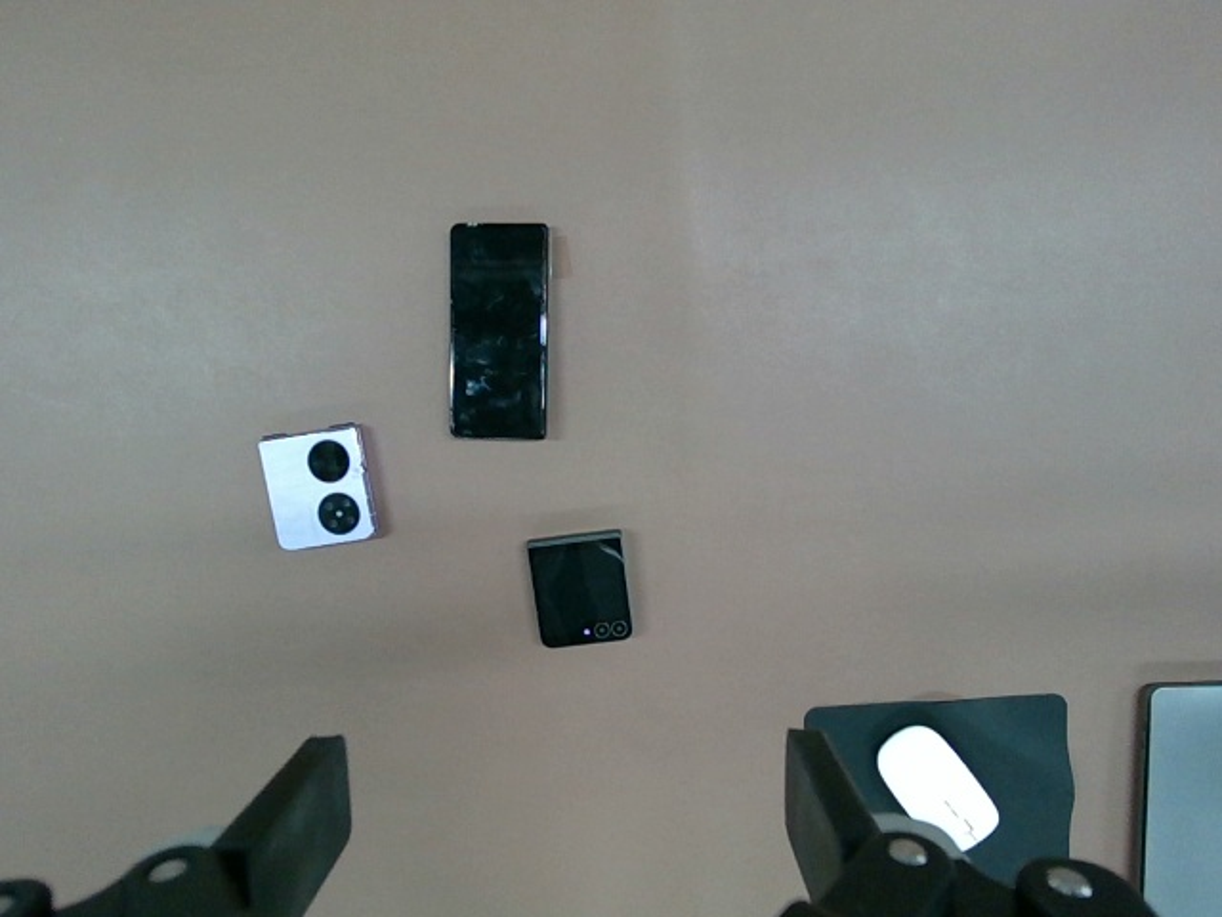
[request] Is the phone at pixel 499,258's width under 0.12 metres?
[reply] Yes
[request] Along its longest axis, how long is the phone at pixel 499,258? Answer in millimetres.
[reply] close to 156 millimetres
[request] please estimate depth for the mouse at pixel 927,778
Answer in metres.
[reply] Looks like 0.562 metres.
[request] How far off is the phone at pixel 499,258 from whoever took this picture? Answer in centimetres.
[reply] It's 53.9 centimetres away.
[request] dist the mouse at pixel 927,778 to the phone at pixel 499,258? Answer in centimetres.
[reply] My estimate is 50.7 centimetres.
